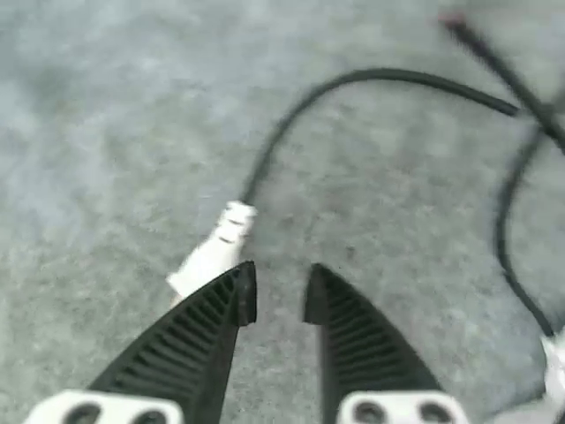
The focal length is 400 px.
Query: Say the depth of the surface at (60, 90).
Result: Roughly 131mm.
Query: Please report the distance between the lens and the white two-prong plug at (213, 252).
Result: That's 149mm.
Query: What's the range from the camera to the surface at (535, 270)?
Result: It's 179mm away.
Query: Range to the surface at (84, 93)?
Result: Roughly 132mm from the viewpoint.
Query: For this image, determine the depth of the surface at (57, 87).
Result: It's 130mm away.
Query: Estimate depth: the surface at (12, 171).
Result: I'd say 135mm.
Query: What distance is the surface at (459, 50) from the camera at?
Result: Roughly 148mm.
